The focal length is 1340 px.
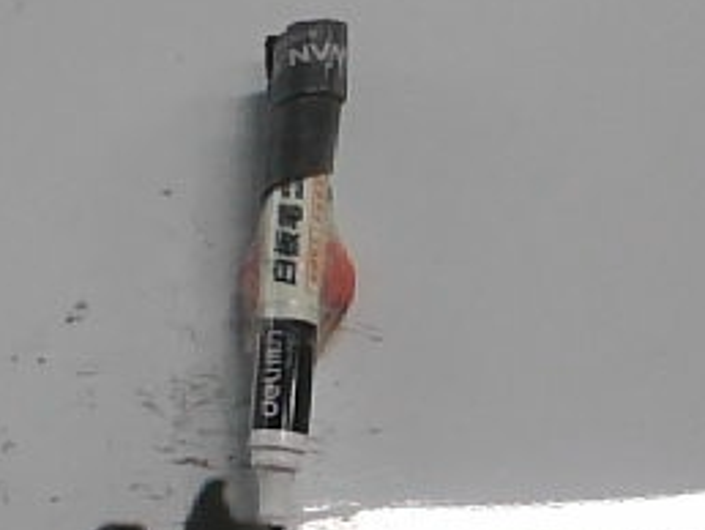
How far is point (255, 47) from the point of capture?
376mm

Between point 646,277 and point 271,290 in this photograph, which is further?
point 646,277

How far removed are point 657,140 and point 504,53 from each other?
48 mm

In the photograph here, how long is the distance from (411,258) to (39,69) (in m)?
0.12

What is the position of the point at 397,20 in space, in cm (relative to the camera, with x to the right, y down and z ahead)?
(1.2, -6.8, 38.2)

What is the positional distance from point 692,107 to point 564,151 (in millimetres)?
37

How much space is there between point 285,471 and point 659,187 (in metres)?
0.13

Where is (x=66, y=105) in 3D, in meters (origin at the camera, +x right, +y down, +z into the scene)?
(-0.079, -0.044, 0.366)

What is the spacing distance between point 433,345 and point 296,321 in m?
0.05

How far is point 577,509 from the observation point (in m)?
0.35

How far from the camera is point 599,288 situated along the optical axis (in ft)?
1.21

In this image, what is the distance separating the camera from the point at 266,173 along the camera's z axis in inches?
13.62

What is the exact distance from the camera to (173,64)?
1.221ft

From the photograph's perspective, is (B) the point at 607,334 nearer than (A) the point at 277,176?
No

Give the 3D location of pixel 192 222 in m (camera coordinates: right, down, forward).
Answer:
(-0.043, -0.012, 0.361)

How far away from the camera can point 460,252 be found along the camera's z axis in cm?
36.7

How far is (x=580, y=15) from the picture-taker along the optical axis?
0.39 m

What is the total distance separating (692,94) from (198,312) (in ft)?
0.49

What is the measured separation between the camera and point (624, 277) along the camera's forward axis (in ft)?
1.21

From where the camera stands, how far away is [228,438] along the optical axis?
1.140 feet

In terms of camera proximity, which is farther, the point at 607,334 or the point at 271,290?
the point at 607,334
